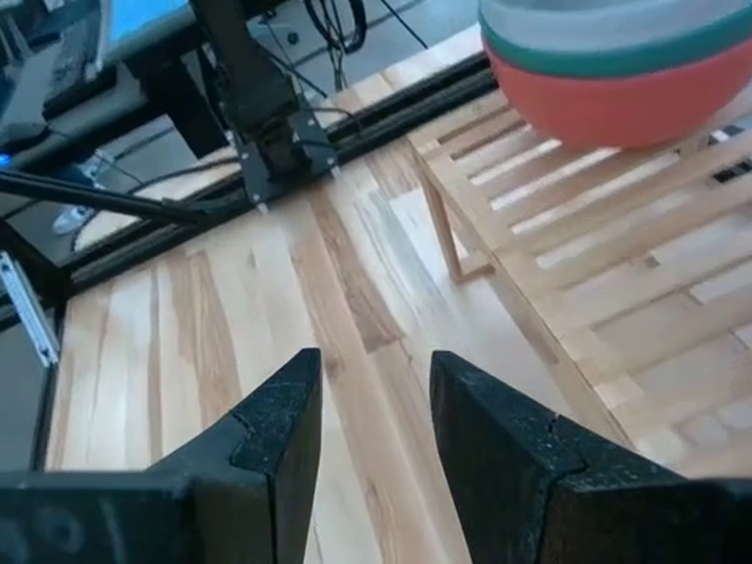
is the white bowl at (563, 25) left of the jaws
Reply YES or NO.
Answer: NO
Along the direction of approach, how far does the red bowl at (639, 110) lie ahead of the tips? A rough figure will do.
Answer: About 17 centimeters.
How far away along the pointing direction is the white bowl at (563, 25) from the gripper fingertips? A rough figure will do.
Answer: The white bowl at (563, 25): 15 centimeters.
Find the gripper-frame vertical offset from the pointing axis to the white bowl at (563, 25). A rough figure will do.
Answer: Roughly 9 centimeters up.
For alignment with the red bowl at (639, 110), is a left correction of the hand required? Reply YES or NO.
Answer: NO
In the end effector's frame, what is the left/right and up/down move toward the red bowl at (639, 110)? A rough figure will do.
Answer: Move the gripper 14 centimeters right and 5 centimeters up.
